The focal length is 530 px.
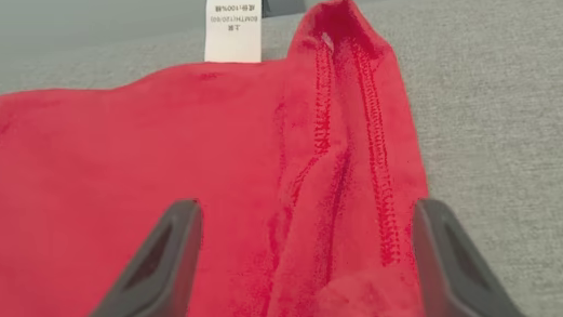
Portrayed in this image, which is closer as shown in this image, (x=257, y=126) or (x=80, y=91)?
(x=257, y=126)

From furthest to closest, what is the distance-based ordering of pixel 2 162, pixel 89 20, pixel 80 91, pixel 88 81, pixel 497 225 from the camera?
1. pixel 89 20
2. pixel 88 81
3. pixel 80 91
4. pixel 2 162
5. pixel 497 225

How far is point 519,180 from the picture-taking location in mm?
160

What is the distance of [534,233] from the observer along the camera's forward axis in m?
0.14

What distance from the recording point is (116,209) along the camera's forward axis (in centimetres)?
18.7

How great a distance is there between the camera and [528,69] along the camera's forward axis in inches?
7.90

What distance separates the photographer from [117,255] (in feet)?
0.56

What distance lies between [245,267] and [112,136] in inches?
3.74

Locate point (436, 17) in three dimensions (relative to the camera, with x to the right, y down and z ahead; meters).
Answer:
(0.073, -0.067, 0.253)

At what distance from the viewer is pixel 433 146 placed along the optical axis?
7.05 inches

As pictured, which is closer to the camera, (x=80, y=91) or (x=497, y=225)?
(x=497, y=225)

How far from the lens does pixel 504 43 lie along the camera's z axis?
219 millimetres

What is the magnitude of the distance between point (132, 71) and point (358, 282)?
0.19 m

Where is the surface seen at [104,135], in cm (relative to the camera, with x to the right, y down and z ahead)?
(-7.3, -0.9, 22.0)

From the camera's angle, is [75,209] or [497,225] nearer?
[497,225]

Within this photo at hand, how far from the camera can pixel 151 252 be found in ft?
0.31

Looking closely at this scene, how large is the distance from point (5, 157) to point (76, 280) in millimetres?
83

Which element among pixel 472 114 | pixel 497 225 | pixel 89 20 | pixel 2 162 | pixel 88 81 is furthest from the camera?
pixel 89 20

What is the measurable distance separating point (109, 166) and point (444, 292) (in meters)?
0.15

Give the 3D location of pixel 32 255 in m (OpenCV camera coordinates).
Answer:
(-0.082, 0.032, 0.178)

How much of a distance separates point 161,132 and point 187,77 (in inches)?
1.25

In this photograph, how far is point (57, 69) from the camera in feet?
0.99

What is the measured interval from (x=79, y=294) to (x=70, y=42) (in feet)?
1.85
